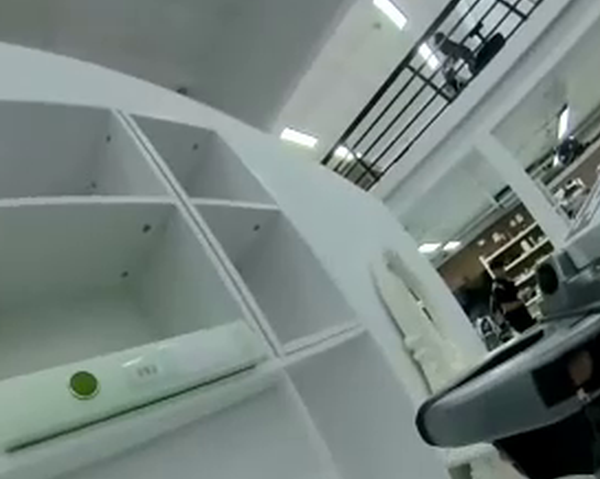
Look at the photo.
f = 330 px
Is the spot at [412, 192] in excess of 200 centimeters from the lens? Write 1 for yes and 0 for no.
1

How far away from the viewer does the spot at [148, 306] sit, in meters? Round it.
About 0.60 meters from the camera.

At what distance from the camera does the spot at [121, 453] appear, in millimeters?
The spot at [121, 453] sits about 389 millimeters away.

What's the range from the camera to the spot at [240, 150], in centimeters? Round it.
It's roughly 162 centimeters from the lens.

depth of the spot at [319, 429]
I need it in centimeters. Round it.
The spot at [319, 429] sits about 72 centimeters away.

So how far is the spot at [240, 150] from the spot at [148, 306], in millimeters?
Best guess: 1152 millimeters.

